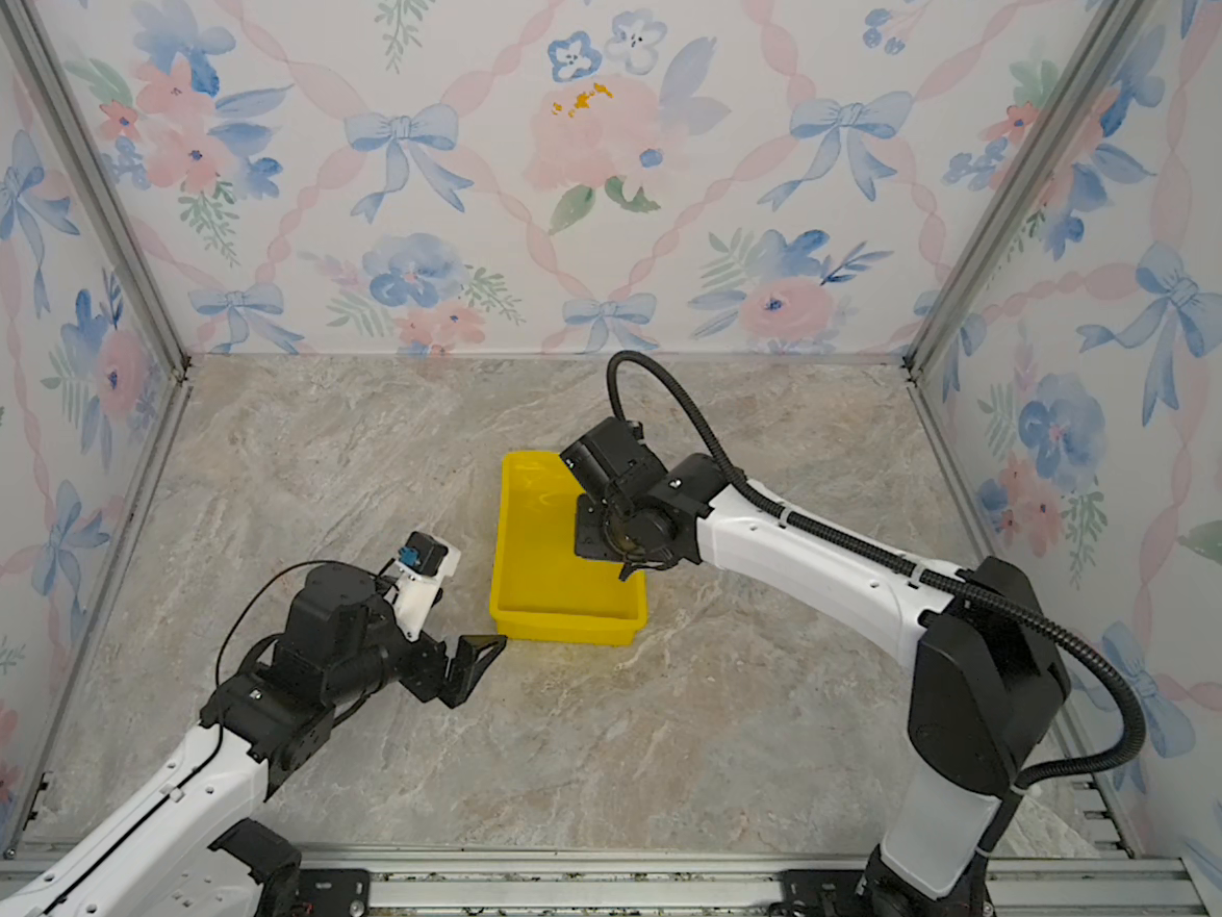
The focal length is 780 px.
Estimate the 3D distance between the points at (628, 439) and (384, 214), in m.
0.553
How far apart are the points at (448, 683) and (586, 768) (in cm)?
23.2
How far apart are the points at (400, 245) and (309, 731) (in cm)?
71.1
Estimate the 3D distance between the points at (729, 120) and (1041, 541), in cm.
66.5
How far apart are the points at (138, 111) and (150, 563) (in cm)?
56.2
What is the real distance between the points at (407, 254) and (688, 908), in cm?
86.8
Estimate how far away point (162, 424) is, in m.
1.207
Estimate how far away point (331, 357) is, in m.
1.230
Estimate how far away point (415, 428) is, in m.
1.144
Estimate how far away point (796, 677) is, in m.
0.908
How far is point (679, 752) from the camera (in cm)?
85.6
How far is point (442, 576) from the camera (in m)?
0.707
